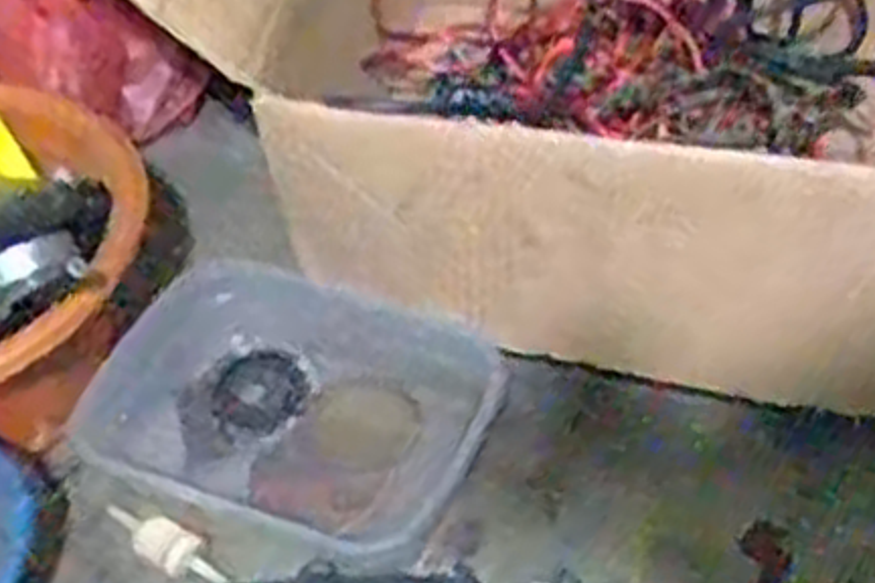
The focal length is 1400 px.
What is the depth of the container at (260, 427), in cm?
94.1
